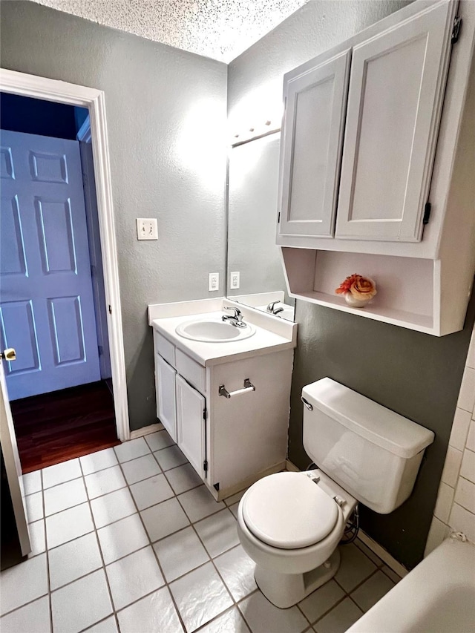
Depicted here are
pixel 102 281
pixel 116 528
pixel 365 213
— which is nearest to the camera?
pixel 365 213

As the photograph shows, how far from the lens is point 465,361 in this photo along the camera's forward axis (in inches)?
41.3

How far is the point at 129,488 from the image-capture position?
5.82ft

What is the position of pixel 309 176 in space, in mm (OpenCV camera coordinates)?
(266, -516, 1223)

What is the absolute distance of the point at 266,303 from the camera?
194 centimetres

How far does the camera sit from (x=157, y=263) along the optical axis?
203 cm

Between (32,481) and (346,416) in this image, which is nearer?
(346,416)

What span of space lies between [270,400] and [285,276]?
66 centimetres

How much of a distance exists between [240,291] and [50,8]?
1.64 meters

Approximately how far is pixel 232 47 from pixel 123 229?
3.78ft

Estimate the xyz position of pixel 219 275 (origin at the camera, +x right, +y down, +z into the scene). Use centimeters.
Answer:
(-12, -28, 226)

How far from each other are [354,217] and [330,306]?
0.36 metres

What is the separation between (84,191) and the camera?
8.38 feet

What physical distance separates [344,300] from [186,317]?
1095 millimetres

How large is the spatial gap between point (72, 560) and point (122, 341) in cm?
107

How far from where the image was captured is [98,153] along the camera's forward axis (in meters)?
1.74

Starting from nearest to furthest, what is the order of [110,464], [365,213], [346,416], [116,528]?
[365,213] → [346,416] → [116,528] → [110,464]

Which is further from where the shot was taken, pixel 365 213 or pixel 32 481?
pixel 32 481

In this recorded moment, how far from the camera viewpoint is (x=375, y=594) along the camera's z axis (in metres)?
1.30

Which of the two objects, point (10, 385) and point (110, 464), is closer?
point (110, 464)

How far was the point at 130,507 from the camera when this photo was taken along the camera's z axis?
1660 mm

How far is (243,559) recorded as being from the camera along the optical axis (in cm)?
142

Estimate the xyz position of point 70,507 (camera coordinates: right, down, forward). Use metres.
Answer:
(-0.83, 0.95, 1.65)
